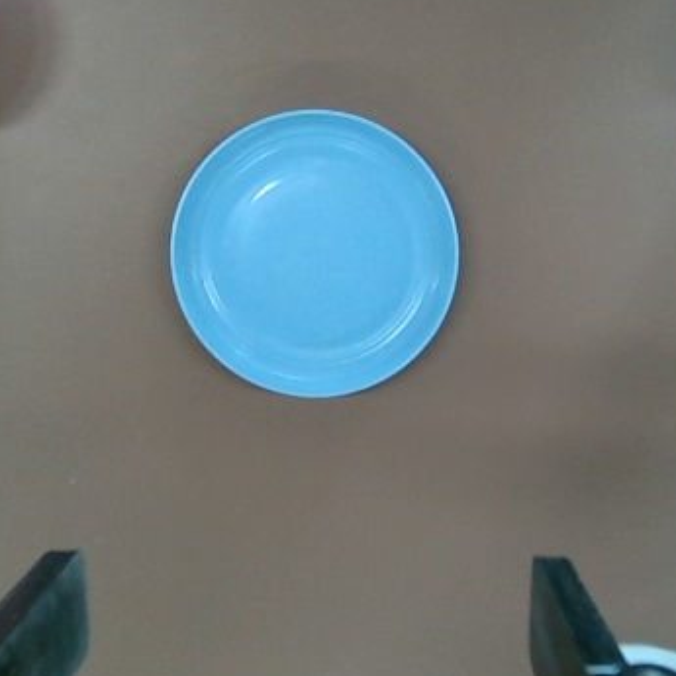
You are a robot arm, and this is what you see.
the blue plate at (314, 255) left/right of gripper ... Left
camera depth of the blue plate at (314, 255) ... 54 centimeters
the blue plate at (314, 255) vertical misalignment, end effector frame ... Up: 5 centimeters
